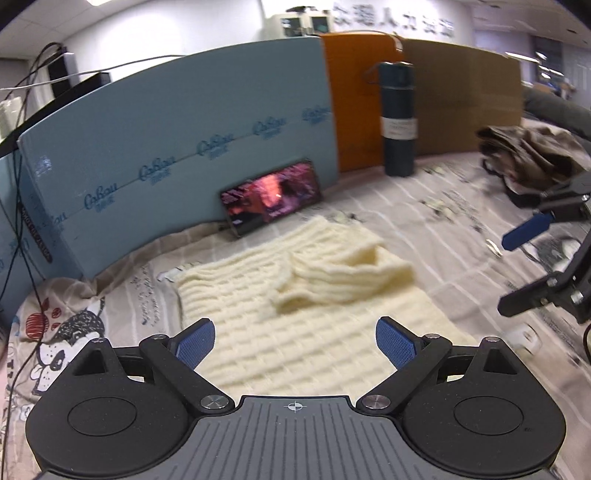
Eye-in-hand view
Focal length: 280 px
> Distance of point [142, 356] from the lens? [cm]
~8.3 cm
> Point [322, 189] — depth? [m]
~0.489 m
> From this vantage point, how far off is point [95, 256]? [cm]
~32.2 cm
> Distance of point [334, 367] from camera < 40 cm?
Yep
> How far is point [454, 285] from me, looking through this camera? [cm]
~25.9 cm
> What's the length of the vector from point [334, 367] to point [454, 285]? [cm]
~15.9 cm
